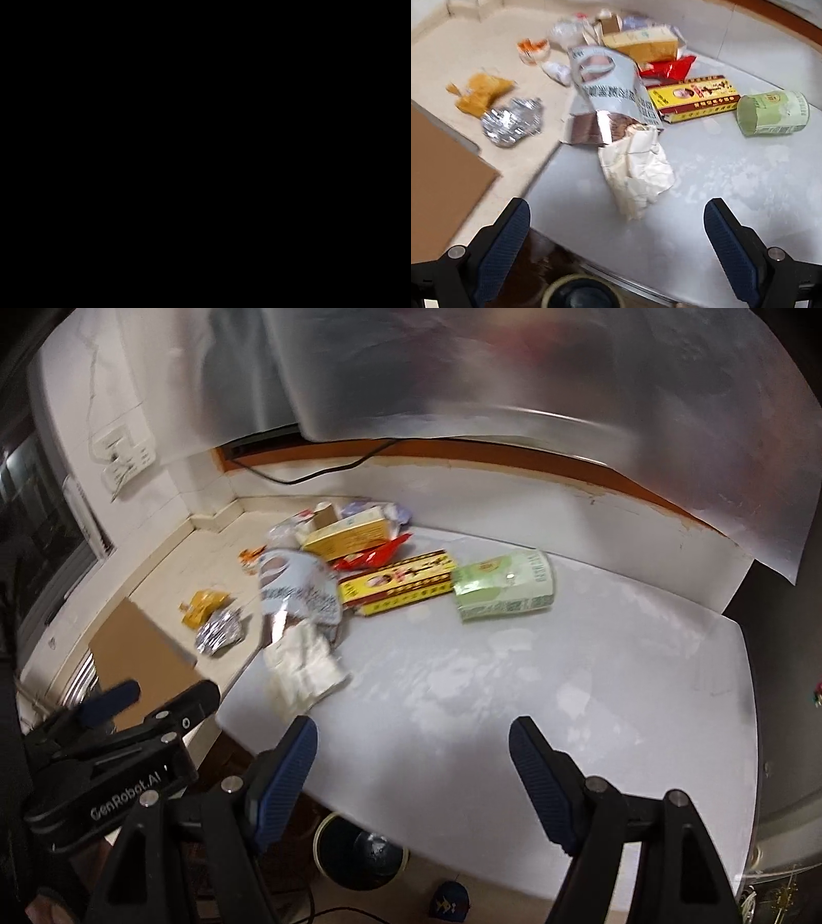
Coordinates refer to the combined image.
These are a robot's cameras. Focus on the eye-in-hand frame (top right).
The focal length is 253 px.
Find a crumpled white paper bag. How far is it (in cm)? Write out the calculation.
Pixel: (636, 173)
Endpoints: (607, 183), (666, 160)
Size in pixels = sqrt((666 - 607)^2 + (183 - 160)^2) = 63 px
Real size: about 6.2 cm
Distance = focal length * real size / size in pixels = 253 * 6.2 / 63 = 24.9 cm
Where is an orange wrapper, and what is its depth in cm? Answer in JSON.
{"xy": [481, 95], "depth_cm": 29.8}
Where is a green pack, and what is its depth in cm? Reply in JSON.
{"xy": [775, 113], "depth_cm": 26.7}
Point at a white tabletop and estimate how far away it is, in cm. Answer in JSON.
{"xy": [758, 169], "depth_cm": 27.6}
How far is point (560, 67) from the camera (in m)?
0.340
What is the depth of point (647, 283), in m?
0.199
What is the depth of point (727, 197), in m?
0.254
